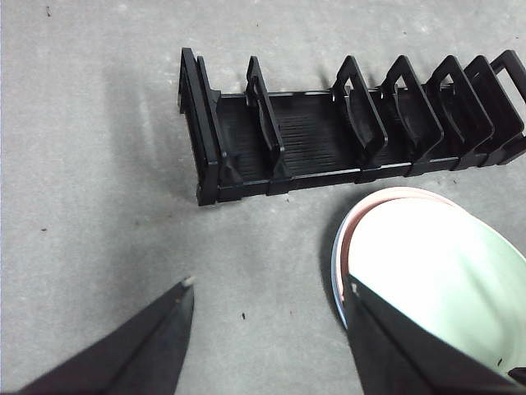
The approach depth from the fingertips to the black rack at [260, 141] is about 11 inches.
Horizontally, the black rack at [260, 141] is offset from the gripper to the left.
